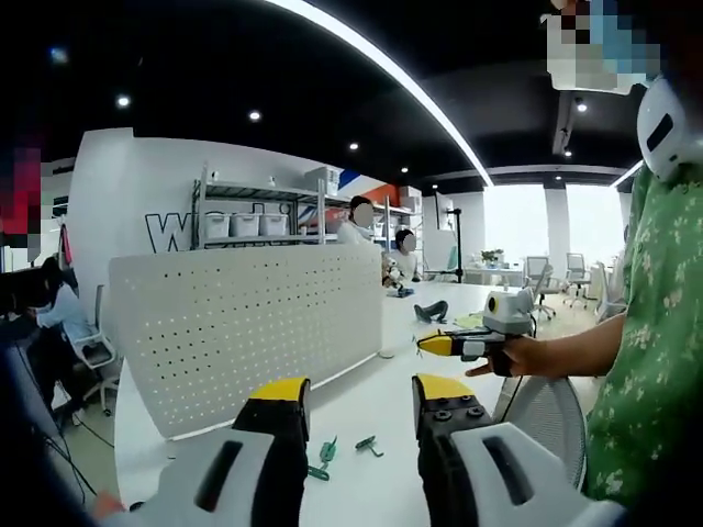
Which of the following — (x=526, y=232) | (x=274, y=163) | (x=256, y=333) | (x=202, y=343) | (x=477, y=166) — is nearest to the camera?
(x=202, y=343)

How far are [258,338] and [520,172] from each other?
6.101 meters

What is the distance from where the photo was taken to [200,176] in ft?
7.044

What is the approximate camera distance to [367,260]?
696mm

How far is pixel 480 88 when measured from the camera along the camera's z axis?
73.05 inches

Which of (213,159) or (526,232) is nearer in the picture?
(213,159)

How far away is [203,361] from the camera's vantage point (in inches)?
13.55

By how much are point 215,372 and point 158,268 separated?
226mm

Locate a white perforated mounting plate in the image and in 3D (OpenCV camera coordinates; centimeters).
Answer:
(247, 329), at (-22.2, 12.3, 42.1)

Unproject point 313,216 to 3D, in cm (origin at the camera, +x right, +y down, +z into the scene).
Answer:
(-66.0, -77.8, 337.4)

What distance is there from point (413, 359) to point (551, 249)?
561.0cm

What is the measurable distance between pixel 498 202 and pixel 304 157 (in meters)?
4.543

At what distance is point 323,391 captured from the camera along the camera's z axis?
542 millimetres

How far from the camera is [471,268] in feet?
11.122

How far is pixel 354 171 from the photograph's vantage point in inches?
166.74

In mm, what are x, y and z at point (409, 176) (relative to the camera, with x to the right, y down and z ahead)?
(1216, -2195, 5106)

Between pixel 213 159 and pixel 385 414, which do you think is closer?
pixel 385 414

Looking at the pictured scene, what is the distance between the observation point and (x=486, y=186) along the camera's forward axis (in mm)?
4952

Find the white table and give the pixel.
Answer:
[363,483]
